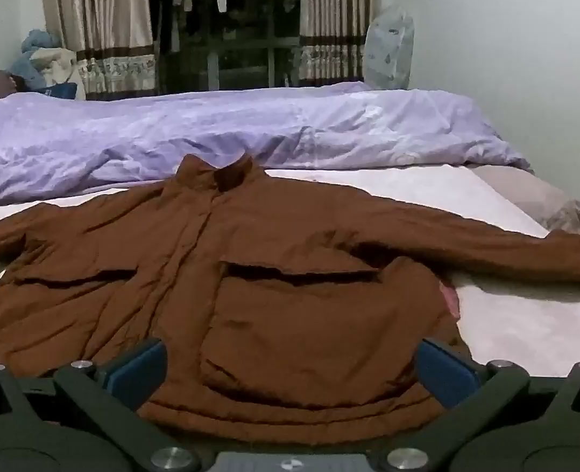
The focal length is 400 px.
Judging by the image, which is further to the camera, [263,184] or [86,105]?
[86,105]

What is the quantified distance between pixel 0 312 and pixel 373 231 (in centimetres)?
45.5

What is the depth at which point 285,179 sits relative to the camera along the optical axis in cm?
71.5

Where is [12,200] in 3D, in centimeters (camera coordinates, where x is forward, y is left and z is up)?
(73.6, 61.8, 8.2)

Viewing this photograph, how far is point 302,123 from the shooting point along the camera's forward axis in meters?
0.968

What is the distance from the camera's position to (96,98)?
2314mm

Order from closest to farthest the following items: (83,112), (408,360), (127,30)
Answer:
1. (408,360)
2. (83,112)
3. (127,30)

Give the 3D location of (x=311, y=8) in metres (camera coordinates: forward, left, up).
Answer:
(2.479, -0.151, 1.585)

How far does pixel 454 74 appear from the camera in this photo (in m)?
1.986

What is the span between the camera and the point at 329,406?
266mm

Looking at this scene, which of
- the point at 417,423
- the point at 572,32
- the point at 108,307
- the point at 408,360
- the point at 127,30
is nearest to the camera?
the point at 417,423

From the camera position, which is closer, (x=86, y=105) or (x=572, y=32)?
(x=572, y=32)

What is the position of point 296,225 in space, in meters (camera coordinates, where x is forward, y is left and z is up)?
(0.544, -0.009, 0.014)

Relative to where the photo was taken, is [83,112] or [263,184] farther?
[83,112]

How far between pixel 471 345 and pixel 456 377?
0.292m

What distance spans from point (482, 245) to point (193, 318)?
345mm

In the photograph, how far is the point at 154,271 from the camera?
42.9cm

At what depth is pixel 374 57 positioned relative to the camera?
2559 millimetres

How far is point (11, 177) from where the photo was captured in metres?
0.747

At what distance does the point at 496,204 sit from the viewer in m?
0.653

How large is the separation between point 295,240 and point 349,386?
0.804 feet

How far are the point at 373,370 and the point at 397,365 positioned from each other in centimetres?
1.9

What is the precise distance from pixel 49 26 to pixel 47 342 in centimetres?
299.8
